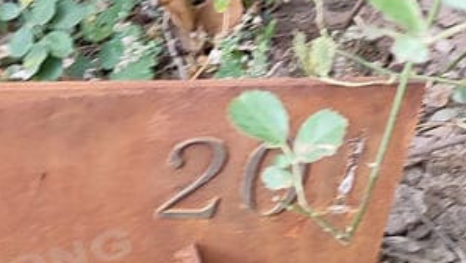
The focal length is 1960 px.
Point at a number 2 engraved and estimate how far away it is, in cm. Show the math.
Pixel: (196, 182)
Endpoints: (179, 216), (211, 136)
Size in pixels = √((211 - 179)² + (216 - 136)²) = 86 px
Real size ≈ 5.7 cm
Distance = focal length × real size / size in pixels = 1960 × 5.7 / 86 = 129.9 cm
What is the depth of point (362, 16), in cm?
161.3
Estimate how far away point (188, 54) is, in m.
1.53
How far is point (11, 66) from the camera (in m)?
1.49
